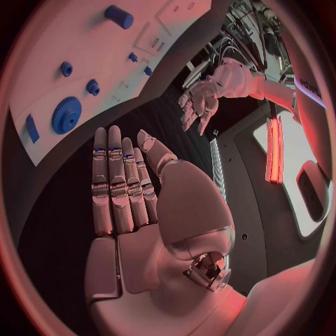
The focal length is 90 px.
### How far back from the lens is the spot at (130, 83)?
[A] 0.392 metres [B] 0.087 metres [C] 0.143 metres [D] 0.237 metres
D

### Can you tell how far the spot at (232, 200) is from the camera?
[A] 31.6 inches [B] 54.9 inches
B

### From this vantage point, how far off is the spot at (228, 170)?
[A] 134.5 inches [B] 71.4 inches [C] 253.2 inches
B

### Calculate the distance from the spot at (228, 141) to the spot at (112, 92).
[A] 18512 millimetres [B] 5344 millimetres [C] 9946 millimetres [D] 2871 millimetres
D

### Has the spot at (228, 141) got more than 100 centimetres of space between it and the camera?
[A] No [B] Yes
B

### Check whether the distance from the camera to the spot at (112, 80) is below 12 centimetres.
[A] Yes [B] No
B

